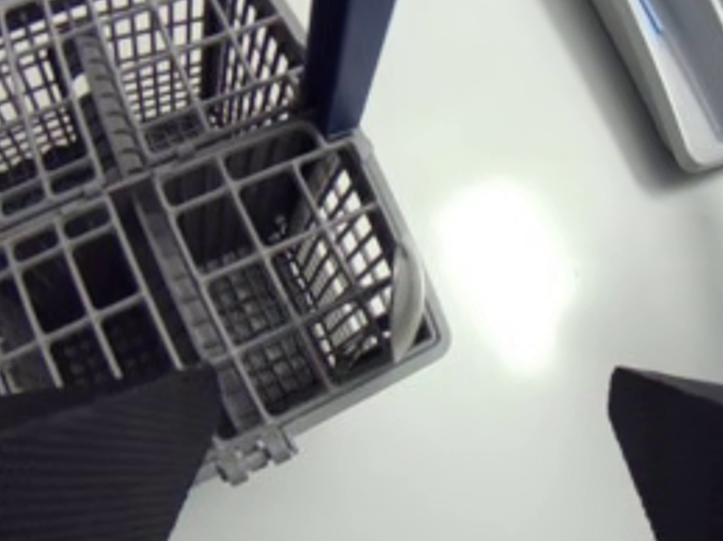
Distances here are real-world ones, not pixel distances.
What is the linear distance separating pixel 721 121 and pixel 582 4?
12.2cm

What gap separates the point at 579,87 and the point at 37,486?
0.353 metres

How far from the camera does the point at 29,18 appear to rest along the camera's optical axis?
16.3cm

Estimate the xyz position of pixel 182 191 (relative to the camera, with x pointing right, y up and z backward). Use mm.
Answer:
(-47, 20, -160)

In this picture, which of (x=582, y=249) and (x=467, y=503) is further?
(x=582, y=249)

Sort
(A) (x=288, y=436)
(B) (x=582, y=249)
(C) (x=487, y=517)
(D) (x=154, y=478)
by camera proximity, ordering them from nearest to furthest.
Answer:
(D) (x=154, y=478), (A) (x=288, y=436), (C) (x=487, y=517), (B) (x=582, y=249)

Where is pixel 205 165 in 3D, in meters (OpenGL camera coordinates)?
(-0.040, 0.026, -0.157)

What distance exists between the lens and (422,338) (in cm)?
16.1

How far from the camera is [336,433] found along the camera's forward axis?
0.873ft

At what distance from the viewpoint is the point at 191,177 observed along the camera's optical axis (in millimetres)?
158

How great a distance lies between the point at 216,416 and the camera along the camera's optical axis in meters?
0.113

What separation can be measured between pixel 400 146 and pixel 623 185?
0.436 ft

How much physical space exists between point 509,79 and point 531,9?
60 mm

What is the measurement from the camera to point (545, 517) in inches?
10.85

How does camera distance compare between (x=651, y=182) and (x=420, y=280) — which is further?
(x=651, y=182)

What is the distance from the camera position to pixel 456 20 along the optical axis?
33.8 centimetres

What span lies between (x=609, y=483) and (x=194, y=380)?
0.254m

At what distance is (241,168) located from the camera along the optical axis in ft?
0.547

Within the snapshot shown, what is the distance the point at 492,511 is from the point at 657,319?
0.139 m

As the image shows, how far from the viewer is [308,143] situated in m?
0.168

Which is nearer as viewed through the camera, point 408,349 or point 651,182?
point 408,349

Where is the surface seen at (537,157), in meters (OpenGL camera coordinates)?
(0.094, 0.060, -0.325)

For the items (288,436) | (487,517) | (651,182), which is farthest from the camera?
(651,182)
